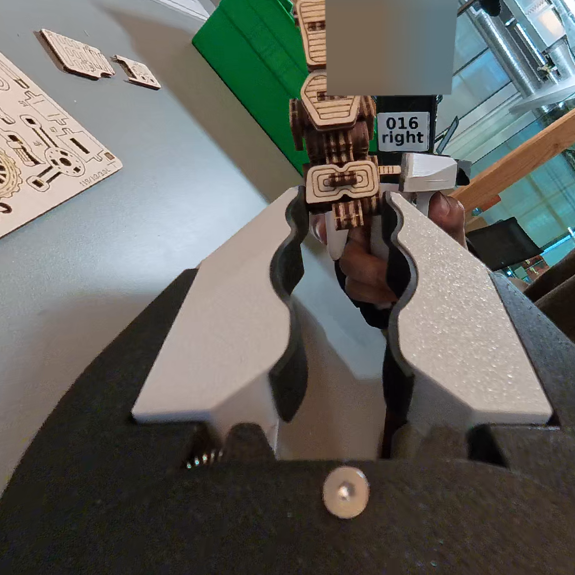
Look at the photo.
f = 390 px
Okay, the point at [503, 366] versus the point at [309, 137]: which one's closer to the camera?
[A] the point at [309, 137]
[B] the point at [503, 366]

B

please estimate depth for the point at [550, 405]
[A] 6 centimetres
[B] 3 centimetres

A

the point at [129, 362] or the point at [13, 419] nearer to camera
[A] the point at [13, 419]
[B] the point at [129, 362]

B

